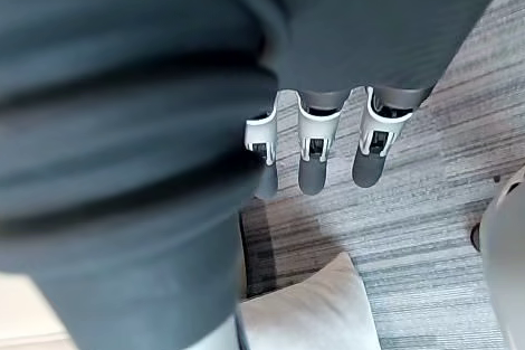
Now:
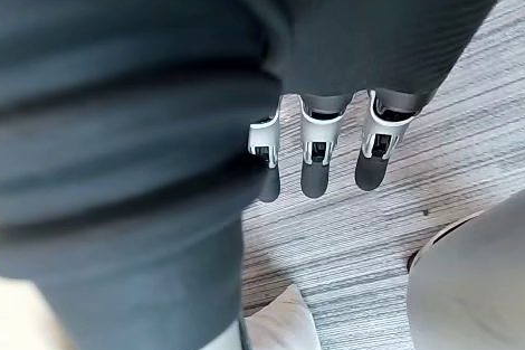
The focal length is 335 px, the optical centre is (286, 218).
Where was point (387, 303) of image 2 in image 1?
[444, 275]
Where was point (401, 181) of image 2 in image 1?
[471, 144]
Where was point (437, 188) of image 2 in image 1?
[512, 152]
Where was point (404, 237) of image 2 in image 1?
[470, 205]
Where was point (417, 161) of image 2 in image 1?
[490, 122]
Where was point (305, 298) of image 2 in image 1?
[357, 266]
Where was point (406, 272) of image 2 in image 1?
[468, 242]
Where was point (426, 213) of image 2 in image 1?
[497, 179]
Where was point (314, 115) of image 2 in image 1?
on the gripper
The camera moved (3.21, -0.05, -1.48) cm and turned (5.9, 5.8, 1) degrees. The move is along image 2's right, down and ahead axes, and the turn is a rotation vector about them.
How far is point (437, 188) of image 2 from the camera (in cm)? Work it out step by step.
In image 1: (512, 152)
Lens distortion: small
With the camera's turn undone = (512, 152) rotated by (-5.9, -5.8, -1) degrees = (462, 187)
Shift in x = 462 - 437 = 25 px
Pixels from centre = 462 - 286 = 176 px
Depth = (focal length * move right - pixels from centre * move ahead) / shift = (335 * 3.21 - 176 * (-1.48)) / 25 = (1075.35 - (-260.48)) / 25 = 1335.83 / 25 = 53.4 cm
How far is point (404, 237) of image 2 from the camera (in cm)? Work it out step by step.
In image 1: (470, 205)
Lens distortion: small
With the camera's turn undone = (470, 205) rotated by (-5.9, -5.8, -1) degrees = (428, 237)
Shift in x = 428 - 404 = 24 px
Pixels from centre = 428 - 286 = 142 px
Depth = (focal length * move right - pixels from centre * move ahead) / shift = (335 * 3.21 - 142 * (-1.48)) / 24 = (1075.35 - (-210.16)) / 24 = 1285.51 / 24 = 53.6 cm
